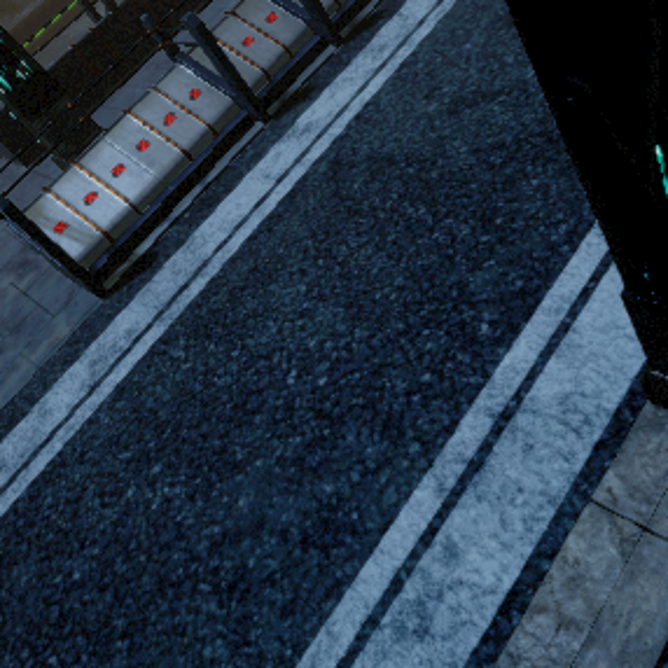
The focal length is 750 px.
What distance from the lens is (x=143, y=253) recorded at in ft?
22.8

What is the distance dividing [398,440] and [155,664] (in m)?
1.74

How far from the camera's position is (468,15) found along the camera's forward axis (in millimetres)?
6679

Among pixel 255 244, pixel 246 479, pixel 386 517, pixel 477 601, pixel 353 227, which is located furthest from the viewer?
pixel 255 244

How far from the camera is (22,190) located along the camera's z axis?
31.0 ft

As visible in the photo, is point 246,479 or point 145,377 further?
point 145,377

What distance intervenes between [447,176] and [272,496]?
2590 millimetres

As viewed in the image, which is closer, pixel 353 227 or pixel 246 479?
pixel 246 479

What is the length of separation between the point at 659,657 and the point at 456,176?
11.1ft

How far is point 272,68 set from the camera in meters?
7.47

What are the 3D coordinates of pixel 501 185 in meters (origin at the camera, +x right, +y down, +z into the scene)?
(1.17, -1.06, 5.09)

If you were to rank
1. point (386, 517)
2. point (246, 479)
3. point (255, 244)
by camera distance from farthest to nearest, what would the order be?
1. point (255, 244)
2. point (246, 479)
3. point (386, 517)

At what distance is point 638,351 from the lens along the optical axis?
3888 mm

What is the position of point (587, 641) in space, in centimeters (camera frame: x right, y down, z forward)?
(105, 124, 323)

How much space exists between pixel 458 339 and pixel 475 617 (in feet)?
5.11

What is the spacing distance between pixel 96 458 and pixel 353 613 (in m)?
2.50

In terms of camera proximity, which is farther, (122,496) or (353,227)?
(353,227)

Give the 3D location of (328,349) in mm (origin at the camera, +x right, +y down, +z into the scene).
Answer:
(-31, 68, 5023)

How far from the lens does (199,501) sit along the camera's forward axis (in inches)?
190

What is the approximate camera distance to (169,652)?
14.1 feet

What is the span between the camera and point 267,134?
23.6ft

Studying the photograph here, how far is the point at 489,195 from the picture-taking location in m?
5.10

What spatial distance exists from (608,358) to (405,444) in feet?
3.94
